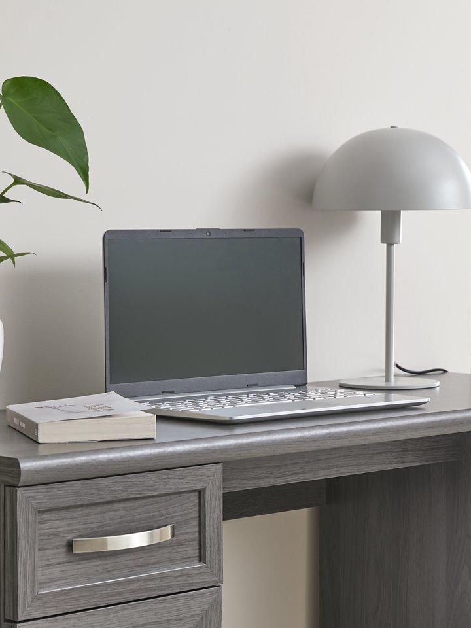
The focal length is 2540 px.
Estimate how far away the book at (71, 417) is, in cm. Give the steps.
Edge pixels: (6, 422), (154, 414)
True size ~ 16.9 cm
Size in pixels = sqrt((154 - 6)**2 + (422 - 414)**2) = 148 px
Distance = focal length * true size / size in pixels = 2540 * 16.9 / 148 = 290.0 cm
